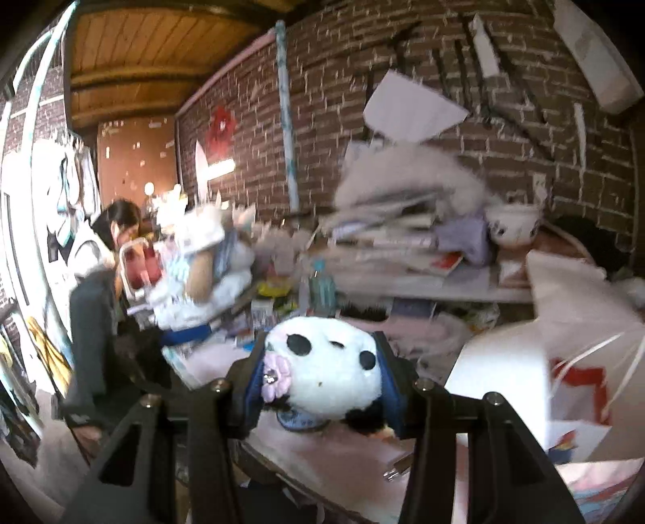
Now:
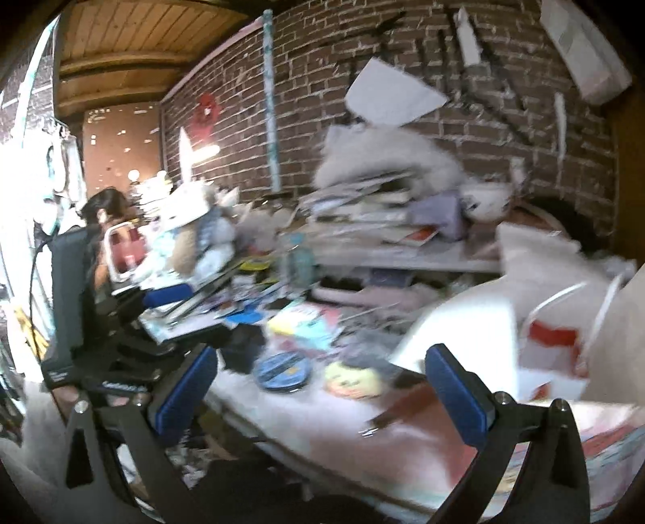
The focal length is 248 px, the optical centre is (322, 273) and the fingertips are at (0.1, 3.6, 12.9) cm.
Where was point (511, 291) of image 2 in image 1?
[545, 336]
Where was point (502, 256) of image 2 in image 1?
[534, 293]
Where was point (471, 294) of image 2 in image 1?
[505, 339]
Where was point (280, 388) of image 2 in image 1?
[301, 429]
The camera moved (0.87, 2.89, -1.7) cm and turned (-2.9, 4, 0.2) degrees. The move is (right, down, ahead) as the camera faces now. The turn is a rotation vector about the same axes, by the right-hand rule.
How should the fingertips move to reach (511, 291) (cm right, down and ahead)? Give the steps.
In image 1: (545, 336)
Lens distortion: too large to triangulate
Depth by eye ≈ 16.4 cm
Right of the camera ≈ 16.1 cm
Down from the camera ≈ 1.5 cm
From the fingertips = (right, down, depth) − fingertips = (16.1, 1.5, 16.4) − (0.1, 3.6, 12.9) = (16.0, -2.1, 3.5) cm
Between the fingers? no
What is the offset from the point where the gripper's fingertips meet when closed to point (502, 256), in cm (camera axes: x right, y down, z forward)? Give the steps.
In image 1: (534, 293)
Lens distortion: too large to triangulate
Depth by eye ≈ 21.9 cm
Right of the camera ≈ 19.9 cm
Down from the camera ≈ -1.9 cm
From the fingertips = (right, down, depth) − fingertips = (19.9, -1.9, 21.9) − (0.1, 3.6, 12.9) = (19.8, -5.5, 9.0) cm
Between the fingers? no
